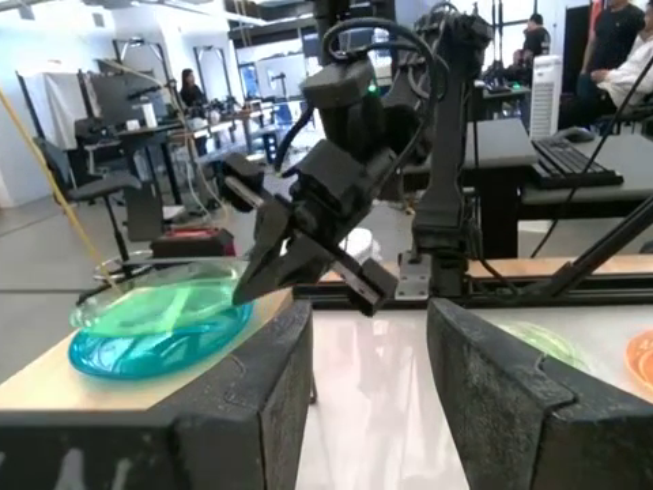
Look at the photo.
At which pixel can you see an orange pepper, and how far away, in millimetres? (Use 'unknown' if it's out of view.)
unknown
